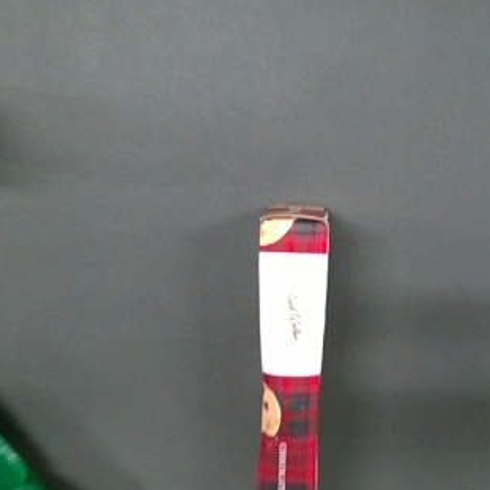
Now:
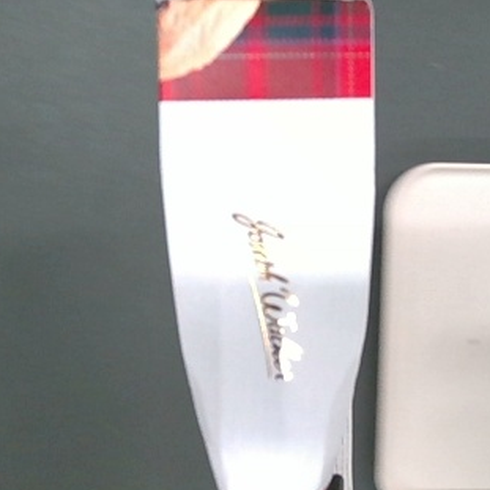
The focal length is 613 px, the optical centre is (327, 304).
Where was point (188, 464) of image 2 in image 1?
[447, 481]
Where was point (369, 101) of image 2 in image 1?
moved
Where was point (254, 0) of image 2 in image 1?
moved
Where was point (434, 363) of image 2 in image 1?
out of view
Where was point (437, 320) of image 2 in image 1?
out of view
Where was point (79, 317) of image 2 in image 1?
[355, 336]
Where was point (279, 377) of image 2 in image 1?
out of view
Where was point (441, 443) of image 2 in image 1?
out of view
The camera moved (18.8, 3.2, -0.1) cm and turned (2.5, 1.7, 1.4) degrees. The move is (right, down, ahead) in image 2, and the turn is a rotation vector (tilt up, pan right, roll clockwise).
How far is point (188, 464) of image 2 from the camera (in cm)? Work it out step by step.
Same point in image 1: (447, 481)
Lens distortion: small
Without the rotation = (447, 481) rotated by (-2.5, -1.7, -1.4) degrees = (434, 506)
Parallax in x = 434 - 188 = 246 px
Pixels from centre = 434 - 327 = 107 px
Depth = (focal length * move right - pixels from centre * move ahead) / parallax = (613 * 18.8 - 107 * (-0.1)) / 246 = (11524.4 - (-10.7)) / 246 = 11535.1 / 246 = 46.9 cm
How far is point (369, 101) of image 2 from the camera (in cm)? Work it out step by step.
Same point in image 1: it moved, so can't triangulate
Estimated depth ≈ 11.1 cm
